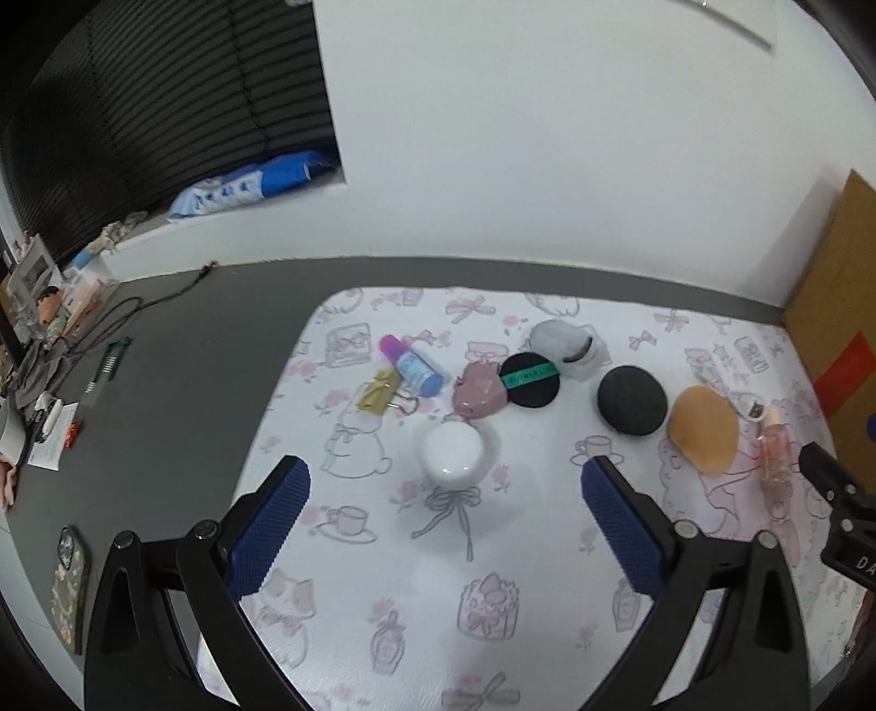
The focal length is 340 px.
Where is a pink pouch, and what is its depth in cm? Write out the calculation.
Location: (479, 391)
Endpoints: (467, 365), (486, 416)
Size in the image = √((486 - 467)² + (416 - 365)²) = 54 px
Physical size ≈ 3.6 cm
Distance from the camera = focal length · physical size / size in the image = 340 · 3.6 / 54 = 22.7 cm
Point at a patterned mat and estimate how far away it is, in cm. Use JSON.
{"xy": [548, 602], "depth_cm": 14.1}
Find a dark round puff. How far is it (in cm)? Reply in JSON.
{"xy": [633, 401], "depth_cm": 20.2}
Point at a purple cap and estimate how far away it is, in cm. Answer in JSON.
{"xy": [392, 347], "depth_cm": 24.0}
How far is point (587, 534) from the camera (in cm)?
16.3
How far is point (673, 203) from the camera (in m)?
0.232
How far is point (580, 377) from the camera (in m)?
0.231
